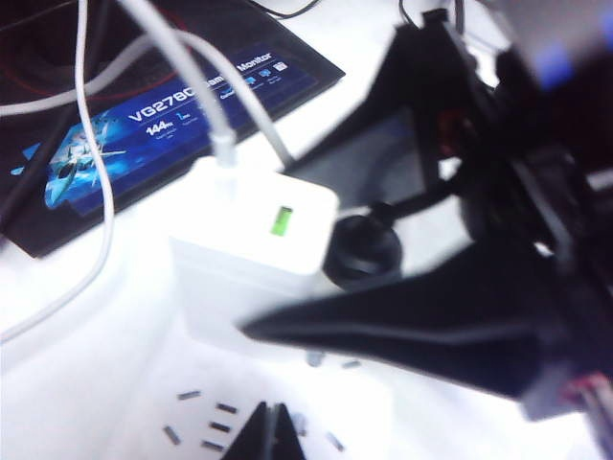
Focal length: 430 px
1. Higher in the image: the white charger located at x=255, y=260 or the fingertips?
the white charger located at x=255, y=260
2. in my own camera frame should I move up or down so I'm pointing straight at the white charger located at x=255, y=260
up
